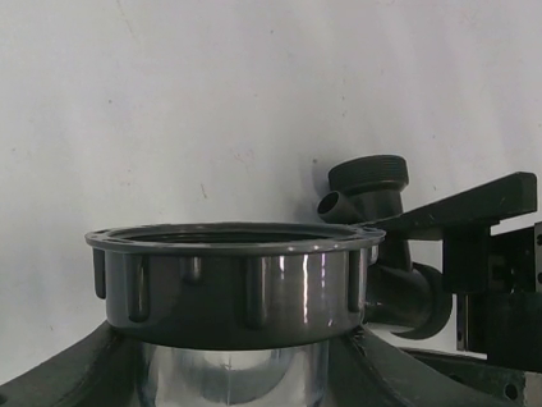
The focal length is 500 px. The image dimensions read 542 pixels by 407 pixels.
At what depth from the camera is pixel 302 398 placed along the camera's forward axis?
0.365 ft

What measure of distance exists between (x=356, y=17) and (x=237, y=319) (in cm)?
41.9

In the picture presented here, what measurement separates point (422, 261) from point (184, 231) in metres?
0.34

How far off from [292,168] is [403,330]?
145 mm

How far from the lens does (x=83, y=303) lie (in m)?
0.27

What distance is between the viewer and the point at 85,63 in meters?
0.30

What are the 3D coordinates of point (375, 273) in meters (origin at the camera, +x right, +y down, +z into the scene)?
(0.069, 0.047, 0.337)

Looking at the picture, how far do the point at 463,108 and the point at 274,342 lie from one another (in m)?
0.49

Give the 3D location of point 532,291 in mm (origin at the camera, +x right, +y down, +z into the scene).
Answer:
(140, 47, 274)

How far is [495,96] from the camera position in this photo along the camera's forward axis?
0.57m

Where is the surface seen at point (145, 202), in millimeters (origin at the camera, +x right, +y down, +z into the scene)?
(-77, 0, 303)

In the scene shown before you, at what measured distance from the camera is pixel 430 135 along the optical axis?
48.6 centimetres

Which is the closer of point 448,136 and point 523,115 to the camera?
point 448,136

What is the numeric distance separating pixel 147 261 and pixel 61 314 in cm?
19.0

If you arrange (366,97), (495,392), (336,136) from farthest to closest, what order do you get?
(366,97) > (336,136) > (495,392)

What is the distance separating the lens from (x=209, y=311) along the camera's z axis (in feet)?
0.31

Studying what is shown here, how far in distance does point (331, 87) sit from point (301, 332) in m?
0.34

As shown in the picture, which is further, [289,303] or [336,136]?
[336,136]

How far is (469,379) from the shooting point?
270 mm

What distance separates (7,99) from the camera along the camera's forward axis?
269mm

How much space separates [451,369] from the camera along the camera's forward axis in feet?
0.91

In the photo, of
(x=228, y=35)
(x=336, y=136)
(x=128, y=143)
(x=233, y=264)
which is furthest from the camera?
(x=336, y=136)

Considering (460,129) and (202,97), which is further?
(460,129)
